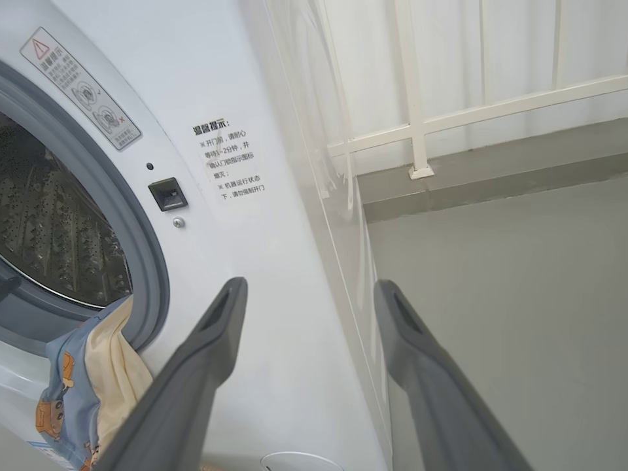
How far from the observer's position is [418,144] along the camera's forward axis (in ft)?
3.106

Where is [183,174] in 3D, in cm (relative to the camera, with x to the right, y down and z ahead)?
(-8.7, -4.0, 21.1)

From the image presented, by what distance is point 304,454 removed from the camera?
363 millimetres

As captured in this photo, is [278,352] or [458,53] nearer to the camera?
[278,352]

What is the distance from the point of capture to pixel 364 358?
0.313 m

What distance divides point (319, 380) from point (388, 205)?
2.472ft

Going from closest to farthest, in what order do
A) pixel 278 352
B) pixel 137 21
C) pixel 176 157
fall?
pixel 137 21 < pixel 176 157 < pixel 278 352

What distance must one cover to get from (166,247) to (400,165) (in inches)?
35.77

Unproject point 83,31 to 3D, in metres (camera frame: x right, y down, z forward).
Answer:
(-0.118, -0.105, 0.154)

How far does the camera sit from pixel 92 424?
31.2cm

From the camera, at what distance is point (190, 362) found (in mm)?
70

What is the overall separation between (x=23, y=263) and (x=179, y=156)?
0.397 metres

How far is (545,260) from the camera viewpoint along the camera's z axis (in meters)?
0.701

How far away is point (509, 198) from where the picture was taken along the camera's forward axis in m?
0.937

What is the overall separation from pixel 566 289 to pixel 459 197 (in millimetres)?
392

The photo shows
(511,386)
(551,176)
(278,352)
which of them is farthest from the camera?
(551,176)

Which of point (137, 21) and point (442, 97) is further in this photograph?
point (442, 97)

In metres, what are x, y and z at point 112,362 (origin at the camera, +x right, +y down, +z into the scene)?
(-0.204, 0.129, 0.312)

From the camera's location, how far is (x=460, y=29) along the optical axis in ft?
2.699

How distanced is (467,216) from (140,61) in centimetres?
91.9

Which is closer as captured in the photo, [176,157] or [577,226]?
[176,157]

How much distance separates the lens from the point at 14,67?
7.21 inches
